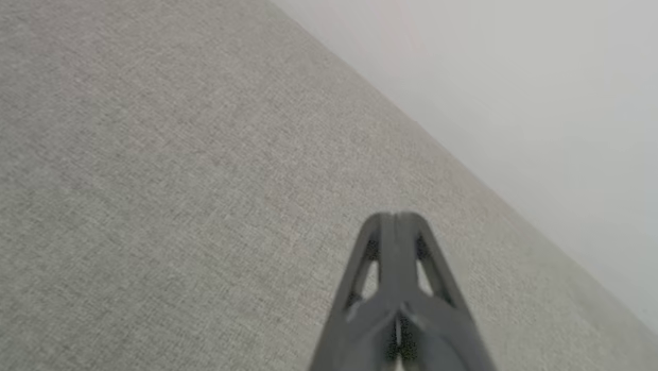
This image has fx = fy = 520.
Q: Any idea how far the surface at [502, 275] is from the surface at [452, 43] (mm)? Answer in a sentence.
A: I get 333 millimetres.
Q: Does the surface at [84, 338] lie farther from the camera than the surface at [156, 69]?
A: No
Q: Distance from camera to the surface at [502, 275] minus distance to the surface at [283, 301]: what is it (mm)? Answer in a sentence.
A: The gap is 104 millimetres.
